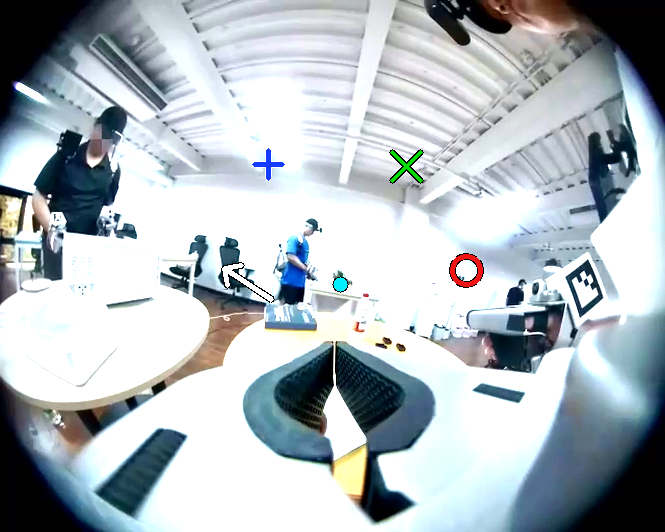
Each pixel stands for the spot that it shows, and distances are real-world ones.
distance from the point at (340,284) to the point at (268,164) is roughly 2.8 m
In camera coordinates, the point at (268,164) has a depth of 2.8 m.
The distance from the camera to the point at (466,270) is 3.2 m.
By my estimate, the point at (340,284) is 2.6 m from the camera.
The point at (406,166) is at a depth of 2.3 m.
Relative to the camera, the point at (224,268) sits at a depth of 2.4 m.
